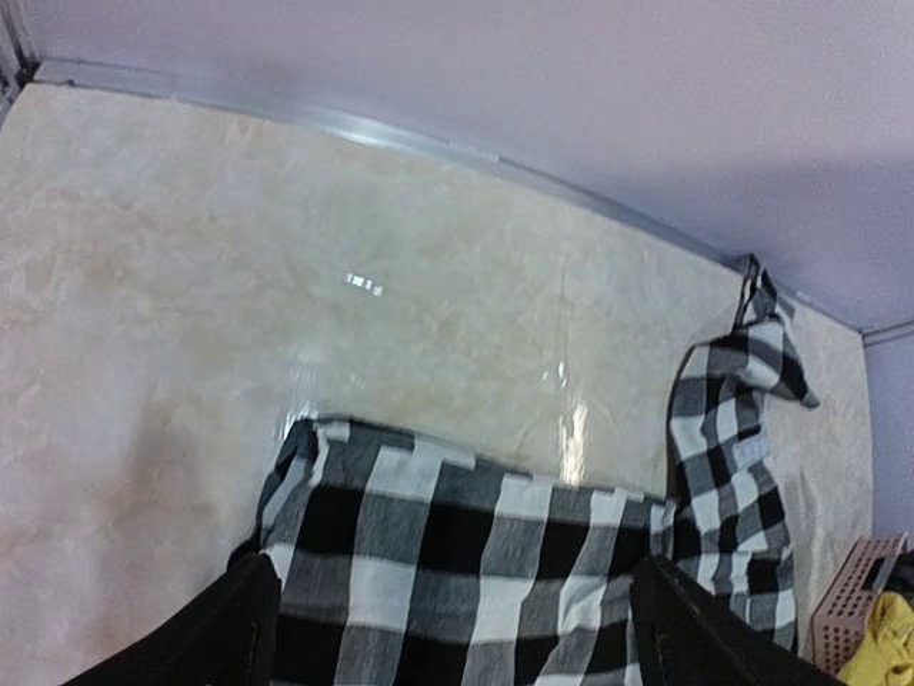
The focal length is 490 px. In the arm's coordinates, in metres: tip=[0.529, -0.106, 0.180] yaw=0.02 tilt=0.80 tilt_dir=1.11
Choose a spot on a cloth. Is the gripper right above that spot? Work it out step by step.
Cloth: pixel (433, 563)
Spot straight below the gripper: (317, 510)
Gap right in the image ~ 0.068 m
Gap up in the image ~ -0.032 m
Image right, in the arm's axes = (cos(yaw), sin(yaw)) = (cos(0.02), sin(0.02)) = (1.000, 0.020)
Image up, in the arm's axes = (-sin(yaw), cos(yaw)) = (-0.020, 1.000)
Move = gap right * image right + gap up * image up = 0.068 * (1.000, 0.020) + (-0.032) * (-0.020, 1.000) = (0.069, -0.031) m
Goal = tip + move = (0.529, -0.106) + (0.069, -0.031) = (0.598, -0.137) m
Length of the move = sqrt(0.069**2 + (-0.031)**2) = 0.076 m
Lined up (within 0.02 m)? 0.076 >= 0.02, so no
